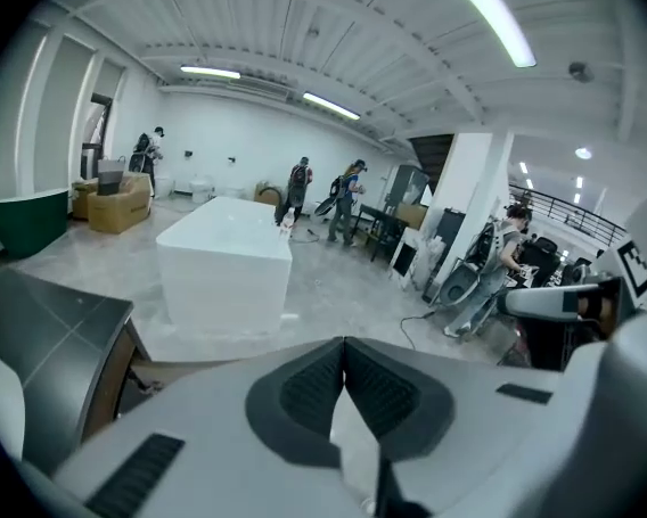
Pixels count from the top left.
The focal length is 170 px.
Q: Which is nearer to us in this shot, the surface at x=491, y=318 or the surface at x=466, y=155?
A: the surface at x=491, y=318
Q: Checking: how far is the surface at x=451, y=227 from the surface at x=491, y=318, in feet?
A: 5.4 feet
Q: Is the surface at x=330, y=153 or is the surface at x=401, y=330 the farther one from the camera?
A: the surface at x=330, y=153
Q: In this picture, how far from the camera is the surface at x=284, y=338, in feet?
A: 3.8 feet
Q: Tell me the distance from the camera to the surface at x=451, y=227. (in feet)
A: 8.2 feet
